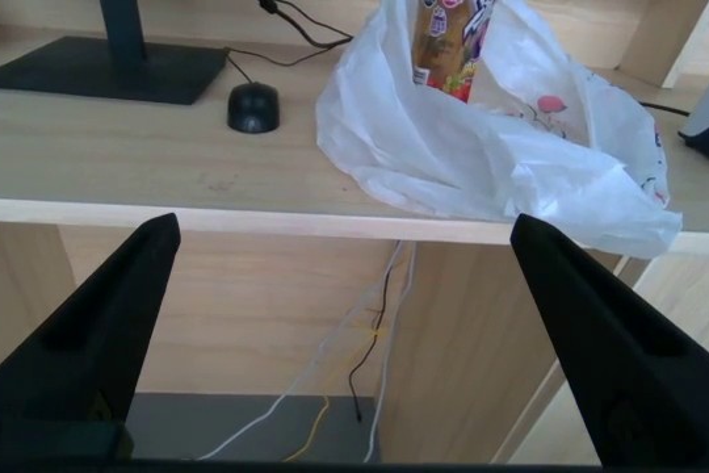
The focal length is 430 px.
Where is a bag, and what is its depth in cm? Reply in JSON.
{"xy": [490, 145], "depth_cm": 23.7}
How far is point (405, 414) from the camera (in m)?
0.923
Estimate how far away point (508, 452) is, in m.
0.535
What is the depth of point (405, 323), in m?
0.927
